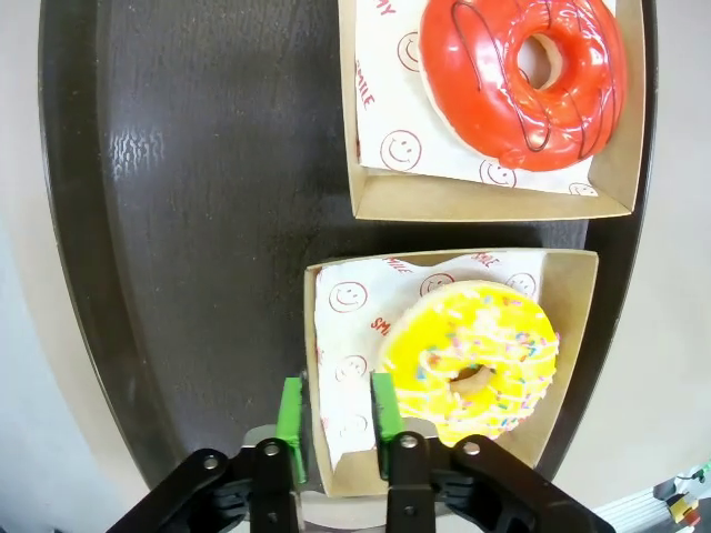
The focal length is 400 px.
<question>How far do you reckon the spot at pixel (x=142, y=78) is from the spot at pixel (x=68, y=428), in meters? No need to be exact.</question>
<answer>0.26</answer>
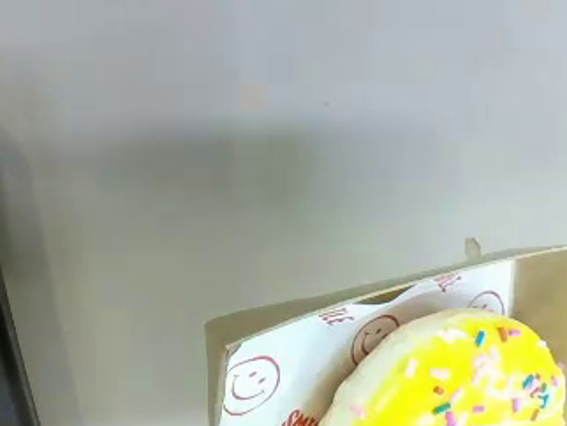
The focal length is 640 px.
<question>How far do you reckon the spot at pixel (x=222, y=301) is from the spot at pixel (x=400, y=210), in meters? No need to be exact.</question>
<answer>0.11</answer>
